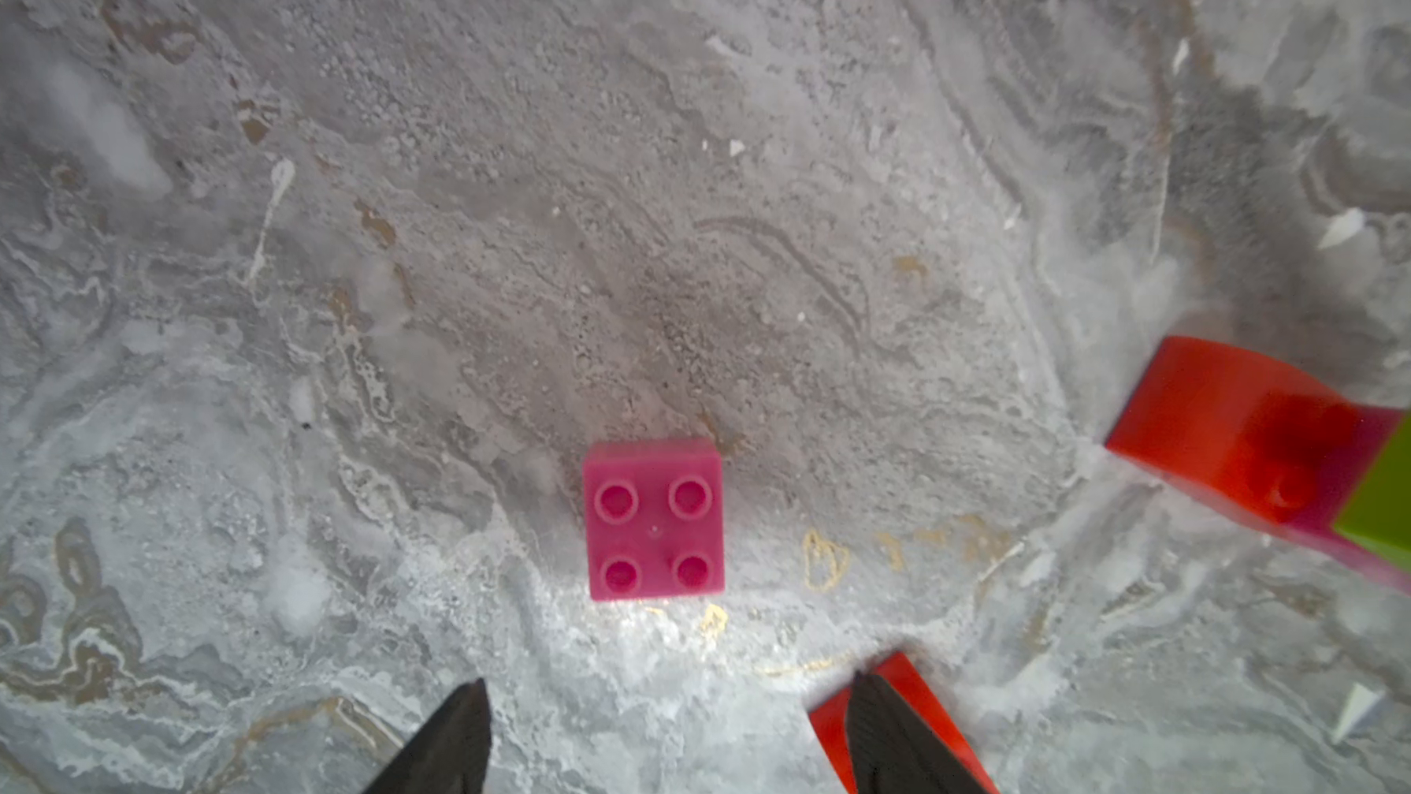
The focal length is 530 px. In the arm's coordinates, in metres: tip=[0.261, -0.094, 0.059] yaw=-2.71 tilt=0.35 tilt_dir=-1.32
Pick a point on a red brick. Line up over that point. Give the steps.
Red brick: at (1228, 434)
Spot straight below the gripper: (659, 583)
Error right in the image ≈ 0.133 m
Error up in the image ≈ 0.039 m
Image right, in the arm's axes = (cos(yaw), sin(yaw)) = (cos(-2.71), sin(-2.71)) = (-0.908, -0.418)
Image up, in the arm's axes = (-sin(yaw), cos(yaw)) = (0.418, -0.908)
Move = error right × image right + error up × image up = 0.133 × (-0.908, -0.418) + 0.039 × (0.418, -0.908) = (-0.104, -0.091) m
Goal = tip + move = (0.261, -0.094) + (-0.104, -0.091) = (0.157, -0.185) m
Distance to move = √((-0.104)² + (-0.091)²) = 0.138 m
Lined up before moving (within 0.02 m)? 0.138 ≥ 0.02, so no
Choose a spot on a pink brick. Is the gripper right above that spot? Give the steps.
Pink brick: at (653, 521)
Spot straight below the gripper: (659, 583)
Error right in the image ≈ -0.003 m
Error up in the image ≈ 0.023 m
Image right, in the arm's axes = (cos(yaw), sin(yaw)) = (cos(-2.71), sin(-2.71)) = (-0.908, -0.418)
Image up, in the arm's axes = (-sin(yaw), cos(yaw)) = (0.418, -0.908)
Move = error right × image right + error up × image up = -0.003 × (-0.908, -0.418) + 0.023 × (0.418, -0.908) = (0.012, -0.020) m
Goal = tip + move = (0.261, -0.094) + (0.012, -0.020) = (0.273, -0.114) m
Distance to move = √(0.012² + (-0.020)²) = 0.023 m
Lined up (within 0.02 m)? 0.023 ≥ 0.02, so no
